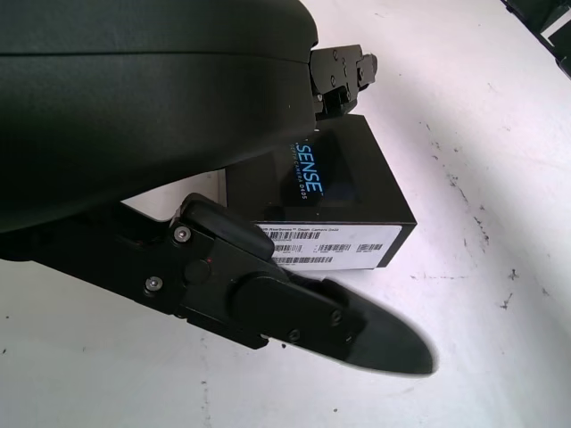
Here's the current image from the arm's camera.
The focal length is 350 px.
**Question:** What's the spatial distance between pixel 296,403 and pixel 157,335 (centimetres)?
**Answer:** about 6.4 centimetres

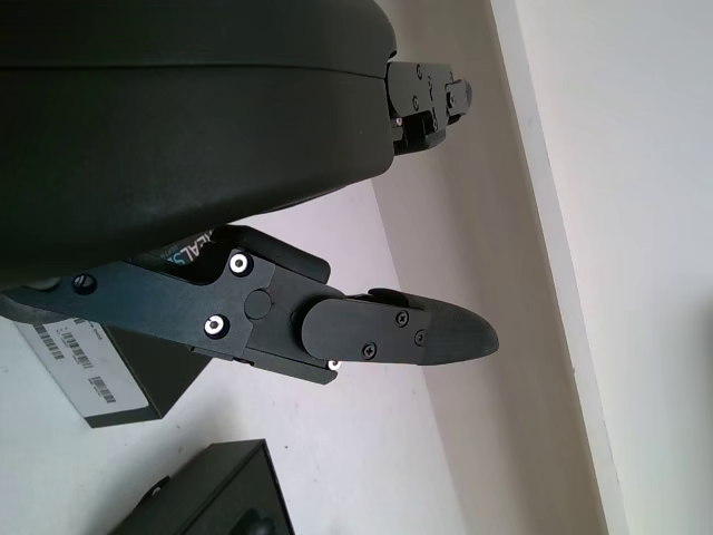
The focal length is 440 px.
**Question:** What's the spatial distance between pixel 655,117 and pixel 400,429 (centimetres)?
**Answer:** about 39.3 centimetres

